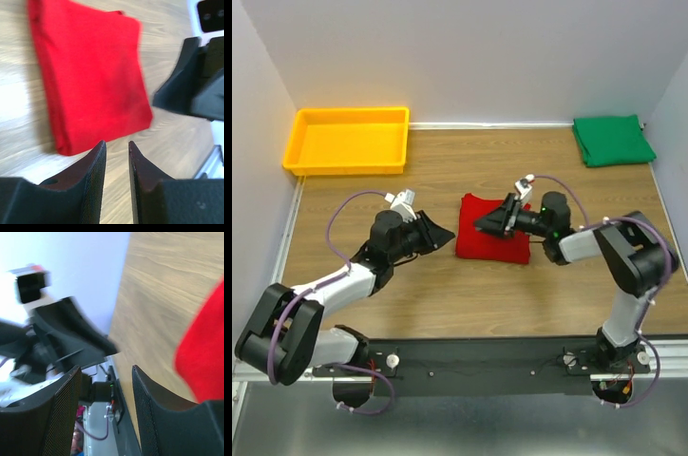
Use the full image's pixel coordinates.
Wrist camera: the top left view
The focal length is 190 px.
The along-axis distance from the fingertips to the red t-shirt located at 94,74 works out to 14.9 centimetres.
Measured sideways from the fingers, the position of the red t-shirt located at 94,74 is 3.7 centimetres left.
